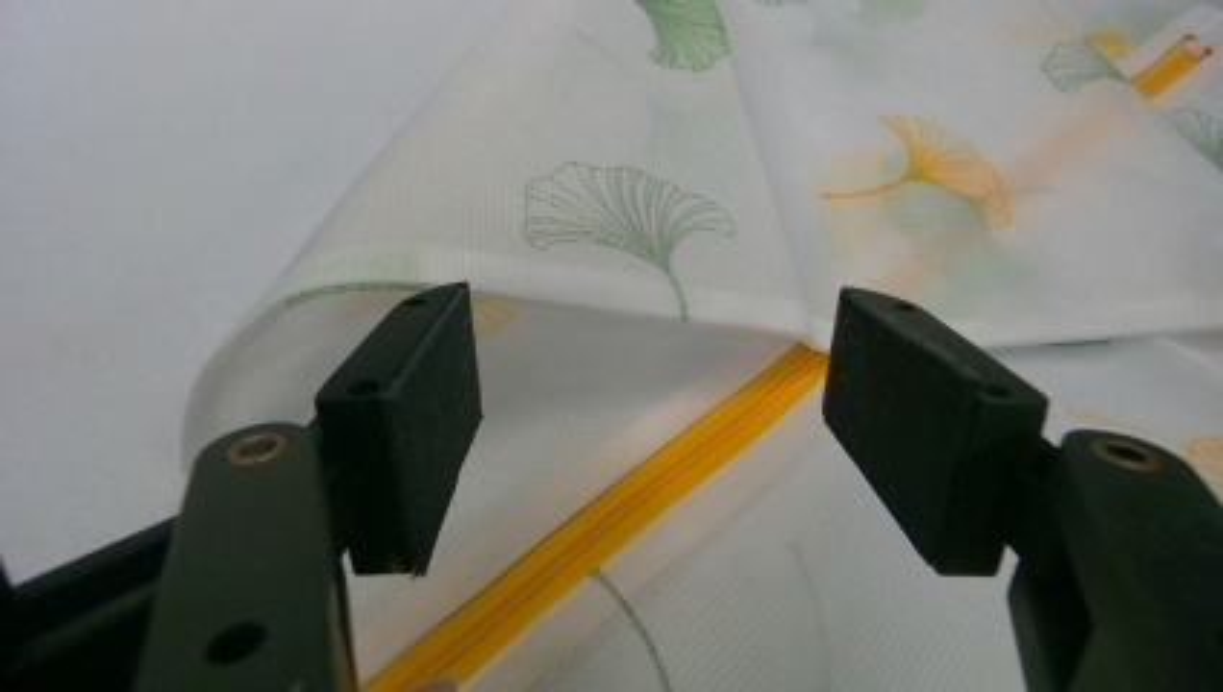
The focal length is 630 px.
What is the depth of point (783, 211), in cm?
18.6
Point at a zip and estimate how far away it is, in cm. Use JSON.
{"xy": [451, 653], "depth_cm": 12.3}
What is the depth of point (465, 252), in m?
0.13
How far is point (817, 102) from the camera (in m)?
0.21
